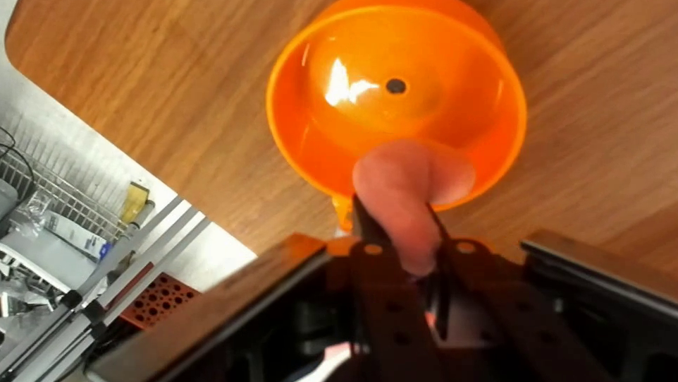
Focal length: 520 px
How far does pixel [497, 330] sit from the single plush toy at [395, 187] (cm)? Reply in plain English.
~6.8 centimetres
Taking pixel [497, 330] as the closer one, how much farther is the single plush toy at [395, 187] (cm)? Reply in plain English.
Estimated 6.2 centimetres.
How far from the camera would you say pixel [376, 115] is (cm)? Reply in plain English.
Depth: 20.9 centimetres.
